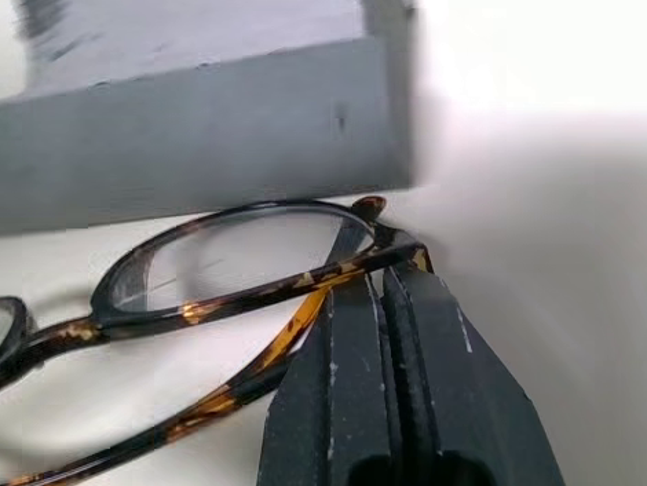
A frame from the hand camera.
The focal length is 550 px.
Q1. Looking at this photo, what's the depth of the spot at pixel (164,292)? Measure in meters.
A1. 0.113m

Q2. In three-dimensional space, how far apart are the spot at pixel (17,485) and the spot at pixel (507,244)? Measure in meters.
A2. 0.096m

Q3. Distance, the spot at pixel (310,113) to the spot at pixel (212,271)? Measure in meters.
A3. 0.039m

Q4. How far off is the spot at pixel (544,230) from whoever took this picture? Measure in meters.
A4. 0.106m

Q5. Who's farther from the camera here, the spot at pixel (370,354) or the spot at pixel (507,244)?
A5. the spot at pixel (507,244)

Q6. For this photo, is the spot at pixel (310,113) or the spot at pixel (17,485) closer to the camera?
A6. the spot at pixel (17,485)

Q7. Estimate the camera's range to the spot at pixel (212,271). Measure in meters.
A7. 0.116m

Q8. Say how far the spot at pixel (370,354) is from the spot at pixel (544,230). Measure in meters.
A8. 0.054m

